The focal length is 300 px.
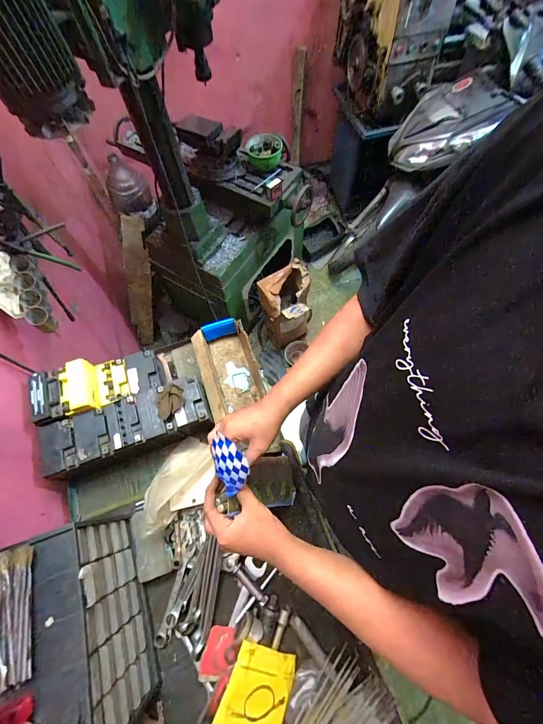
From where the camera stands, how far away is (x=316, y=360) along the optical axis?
470 mm

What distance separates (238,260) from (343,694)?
124.0cm

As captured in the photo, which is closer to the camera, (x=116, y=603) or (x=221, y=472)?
(x=221, y=472)

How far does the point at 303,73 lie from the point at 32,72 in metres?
1.433

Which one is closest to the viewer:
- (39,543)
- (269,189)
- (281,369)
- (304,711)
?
(39,543)

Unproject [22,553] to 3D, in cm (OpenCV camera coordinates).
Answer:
(-36.4, 28.0, 44.0)

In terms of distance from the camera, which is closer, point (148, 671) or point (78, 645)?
point (78, 645)

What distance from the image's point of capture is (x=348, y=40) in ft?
3.963

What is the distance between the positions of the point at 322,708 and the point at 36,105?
3.909 ft

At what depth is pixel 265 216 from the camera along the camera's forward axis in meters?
1.214

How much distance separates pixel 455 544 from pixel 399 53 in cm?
159.1

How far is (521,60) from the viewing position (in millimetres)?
975

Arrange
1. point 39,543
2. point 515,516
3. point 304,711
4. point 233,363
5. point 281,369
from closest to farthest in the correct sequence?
point 515,516
point 39,543
point 304,711
point 233,363
point 281,369

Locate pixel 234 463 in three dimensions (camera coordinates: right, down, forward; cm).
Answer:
(-5.1, 14.0, 41.7)

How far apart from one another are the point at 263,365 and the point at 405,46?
4.489 feet

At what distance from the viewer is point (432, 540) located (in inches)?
10.18

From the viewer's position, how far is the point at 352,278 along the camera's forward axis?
5.559ft

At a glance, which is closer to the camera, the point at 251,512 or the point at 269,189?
the point at 251,512

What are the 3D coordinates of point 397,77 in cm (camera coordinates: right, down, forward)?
(48.7, -109.8, 116.3)

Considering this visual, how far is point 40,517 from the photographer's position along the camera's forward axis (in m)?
0.604

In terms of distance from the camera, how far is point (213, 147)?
1.050m

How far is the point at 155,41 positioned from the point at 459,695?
128.8 cm

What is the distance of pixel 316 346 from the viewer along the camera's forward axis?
0.478 metres
